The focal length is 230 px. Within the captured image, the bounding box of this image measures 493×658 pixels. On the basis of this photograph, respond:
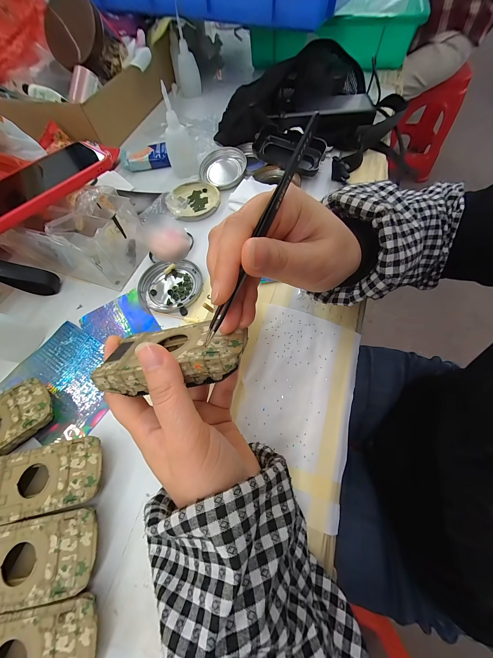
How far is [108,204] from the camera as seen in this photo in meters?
0.309

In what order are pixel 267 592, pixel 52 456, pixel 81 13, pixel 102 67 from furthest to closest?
pixel 102 67, pixel 81 13, pixel 52 456, pixel 267 592

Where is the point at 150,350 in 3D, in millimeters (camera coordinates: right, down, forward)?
(-52, 12, 125)

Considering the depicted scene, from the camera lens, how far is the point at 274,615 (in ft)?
0.360

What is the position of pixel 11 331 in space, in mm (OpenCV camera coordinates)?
(-249, 3, 247)

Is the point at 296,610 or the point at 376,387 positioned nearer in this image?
the point at 296,610

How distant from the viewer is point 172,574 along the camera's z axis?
0.125m

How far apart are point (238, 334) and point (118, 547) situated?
205mm

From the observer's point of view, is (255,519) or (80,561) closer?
(255,519)

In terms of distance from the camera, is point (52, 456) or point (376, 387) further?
point (376, 387)

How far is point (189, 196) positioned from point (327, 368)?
33.8cm

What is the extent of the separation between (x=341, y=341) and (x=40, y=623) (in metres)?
0.319

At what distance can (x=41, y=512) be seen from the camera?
182 mm

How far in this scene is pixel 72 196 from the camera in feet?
0.922

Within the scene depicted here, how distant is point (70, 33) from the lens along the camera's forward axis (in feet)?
1.228

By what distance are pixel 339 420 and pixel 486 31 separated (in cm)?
189.2

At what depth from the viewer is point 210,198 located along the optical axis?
1.213ft

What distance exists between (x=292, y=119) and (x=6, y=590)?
0.629 metres

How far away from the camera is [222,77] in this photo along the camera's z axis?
73.8 centimetres

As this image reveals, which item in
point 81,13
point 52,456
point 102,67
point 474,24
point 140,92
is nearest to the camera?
point 52,456

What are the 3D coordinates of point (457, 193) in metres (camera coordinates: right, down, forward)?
(0.232, -0.149, 0.256)

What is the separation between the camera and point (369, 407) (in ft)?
1.256

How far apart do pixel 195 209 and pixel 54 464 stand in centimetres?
35.2
